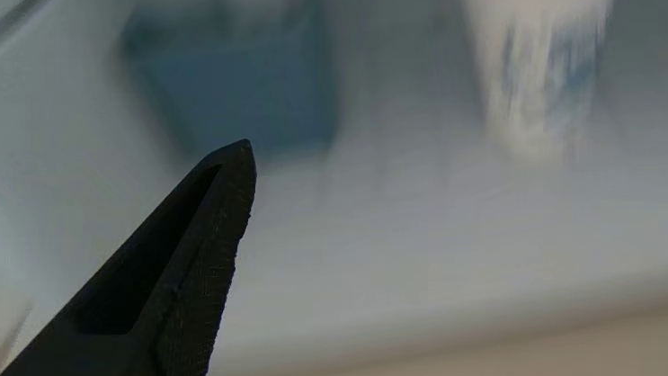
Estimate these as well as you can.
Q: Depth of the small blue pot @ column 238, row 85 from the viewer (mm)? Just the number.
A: 278
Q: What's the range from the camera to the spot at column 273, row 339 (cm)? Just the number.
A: 27.8
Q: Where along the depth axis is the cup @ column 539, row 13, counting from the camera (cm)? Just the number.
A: 24.3
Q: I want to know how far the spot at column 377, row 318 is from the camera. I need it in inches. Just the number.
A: 10.5
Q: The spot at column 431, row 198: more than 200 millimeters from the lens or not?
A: Yep.
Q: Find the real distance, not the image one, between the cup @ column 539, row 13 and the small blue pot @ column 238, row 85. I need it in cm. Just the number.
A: 13.8
